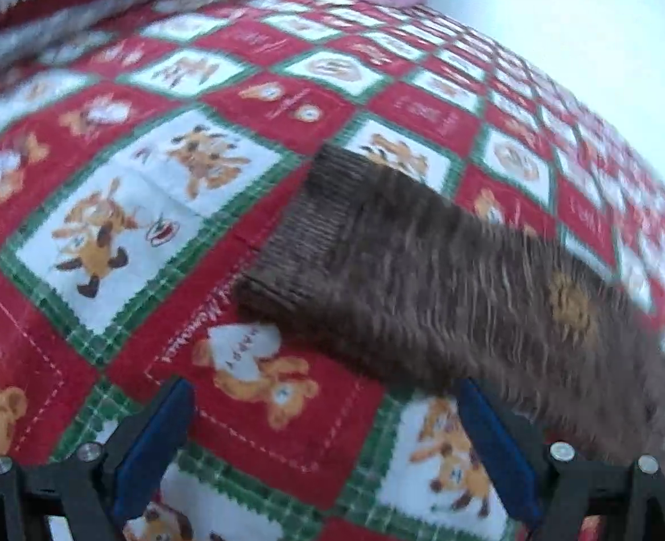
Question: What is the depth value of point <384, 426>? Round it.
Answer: 13cm.

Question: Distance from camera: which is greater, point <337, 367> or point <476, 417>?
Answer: Point <337, 367>.

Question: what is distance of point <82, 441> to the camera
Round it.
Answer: 9cm.

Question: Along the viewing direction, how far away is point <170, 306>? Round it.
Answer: 13cm.

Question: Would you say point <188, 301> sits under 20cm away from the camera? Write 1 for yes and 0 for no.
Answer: 1

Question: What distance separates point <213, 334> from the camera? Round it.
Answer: 13cm.

